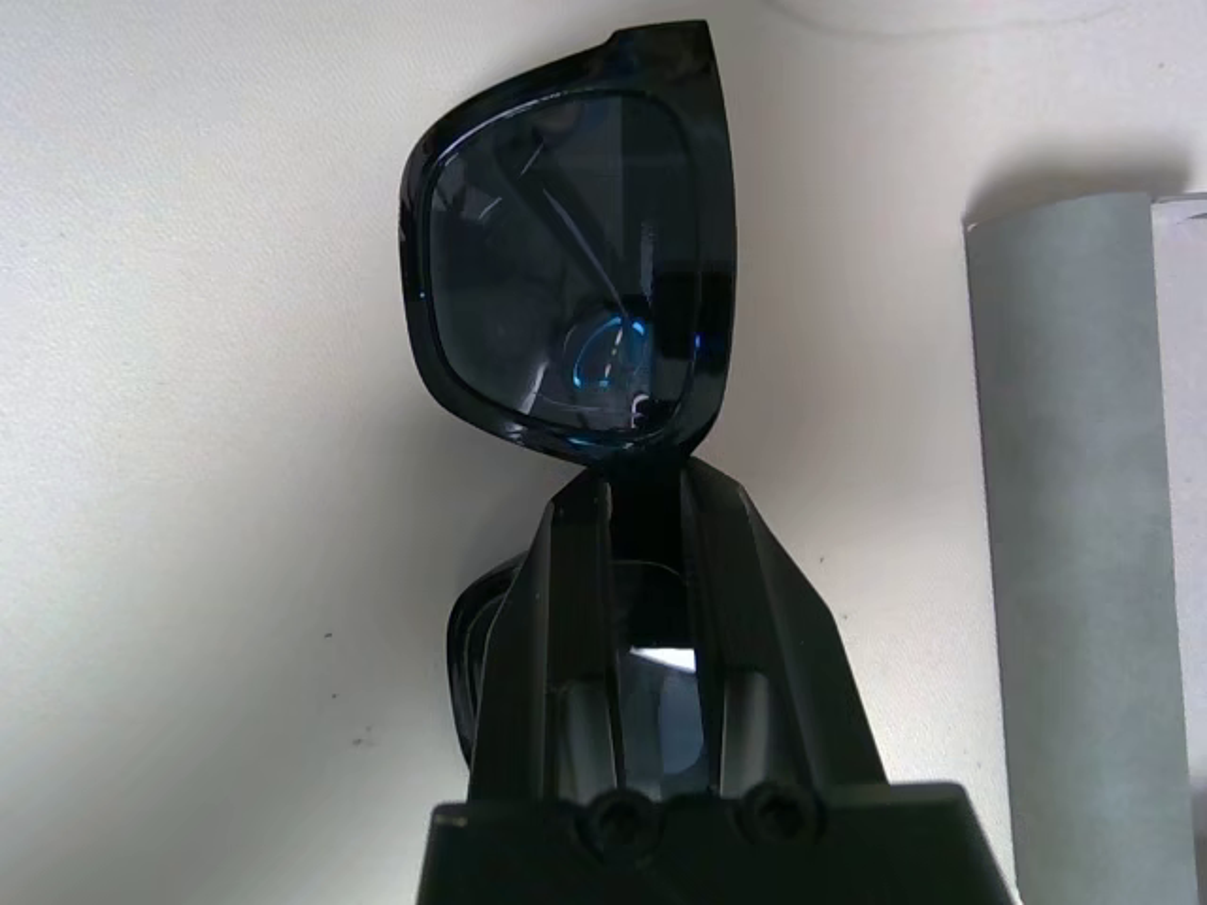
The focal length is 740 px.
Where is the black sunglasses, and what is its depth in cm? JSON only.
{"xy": [564, 283], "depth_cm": 11.9}
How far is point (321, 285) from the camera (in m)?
0.134
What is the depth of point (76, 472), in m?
0.127
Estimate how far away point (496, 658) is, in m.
0.087
